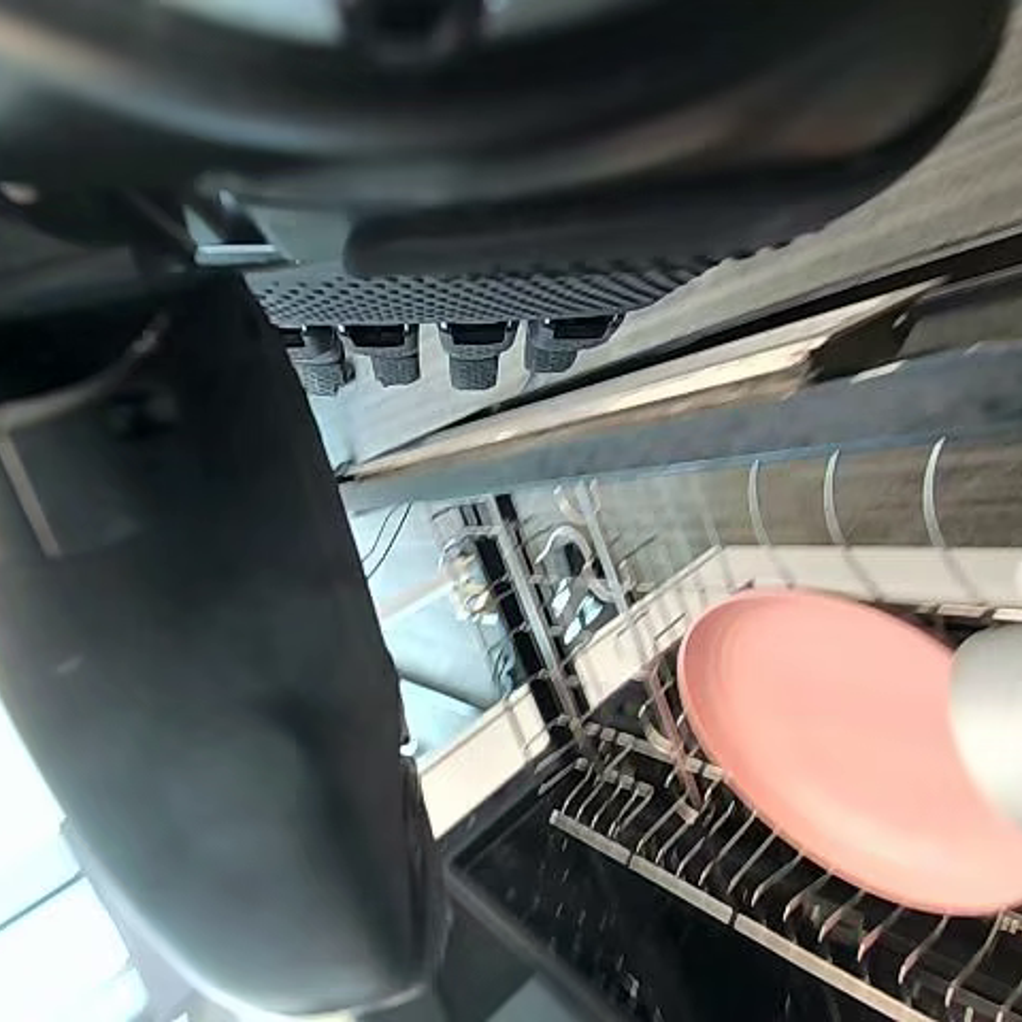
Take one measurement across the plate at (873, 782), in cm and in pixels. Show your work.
True span ~ 19.7 cm
Edges: (764, 591), (949, 914)
Span in pixels = sqrt((949 - 764)**2 + (914 - 591)**2) = 372 px
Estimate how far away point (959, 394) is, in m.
0.117
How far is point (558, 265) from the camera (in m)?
0.063
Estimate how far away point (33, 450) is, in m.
0.047
